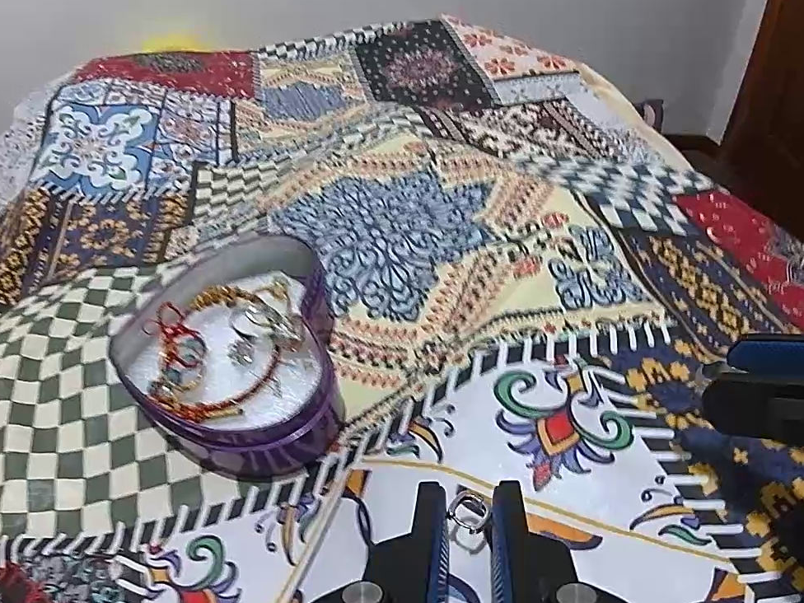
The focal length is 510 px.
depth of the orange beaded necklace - 7.2 inches
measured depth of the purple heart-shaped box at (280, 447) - 6.7 inches
